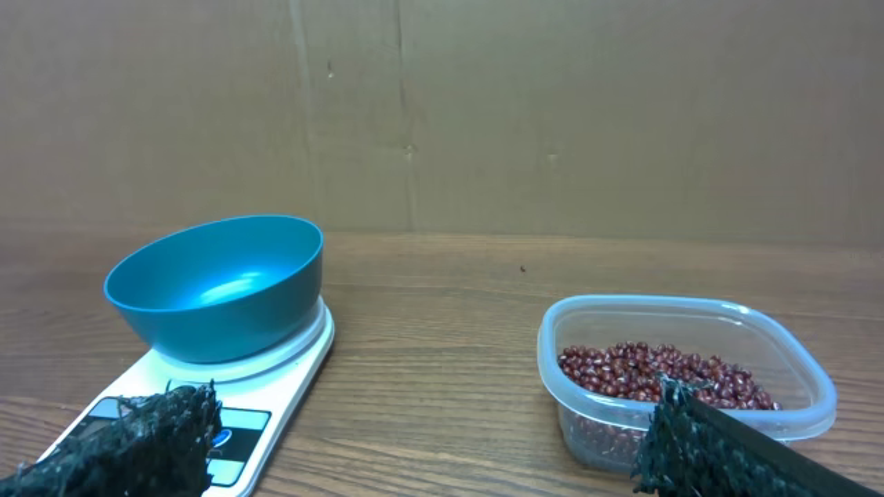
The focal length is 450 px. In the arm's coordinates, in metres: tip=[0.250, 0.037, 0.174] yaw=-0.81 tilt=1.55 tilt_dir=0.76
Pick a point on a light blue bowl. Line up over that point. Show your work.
Light blue bowl: at (213, 291)
Going straight down, the gripper lands: below the picture
Error right in the picture: about -0.224 m
Error up in the picture: about 0.296 m
Picture right, in the arm's axes = (cos(yaw), sin(yaw)) = (cos(-0.81), sin(-0.81)) = (0.689, -0.724)
Picture up, in the arm's axes = (-sin(yaw), cos(yaw)) = (0.724, 0.689)
Move = error right * picture right + error up * picture up = -0.224 * (0.689, -0.724) + 0.296 * (0.724, 0.689) = (0.060, 0.366) m
Target = tip + move = (0.250, 0.037) + (0.060, 0.366) = (0.310, 0.403) m
Length of the move = sqrt(0.060^2 + 0.366^2) = 0.371 m
Already lined up (within 0.02 m)? 0.371 >= 0.02, so no
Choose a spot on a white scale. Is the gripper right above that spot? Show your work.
White scale: at (263, 381)
Going straight down, the gripper lands: below the picture
Error right in the picture: about -0.143 m
Error up in the picture: about 0.192 m
Picture right, in the arm's axes = (cos(yaw), sin(yaw)) = (cos(-0.81), sin(-0.81)) = (0.689, -0.724)
Picture up, in the arm's axes = (-sin(yaw), cos(yaw)) = (0.724, 0.689)
Move = error right * picture right + error up * picture up = -0.143 * (0.689, -0.724) + 0.192 * (0.724, 0.689) = (0.040, 0.236) m
Target = tip + move = (0.250, 0.037) + (0.040, 0.236) = (0.290, 0.273) m
Length of the move = sqrt(0.040^2 + 0.236^2) = 0.239 m
Lined up (within 0.02 m)? 0.239 >= 0.02, so no
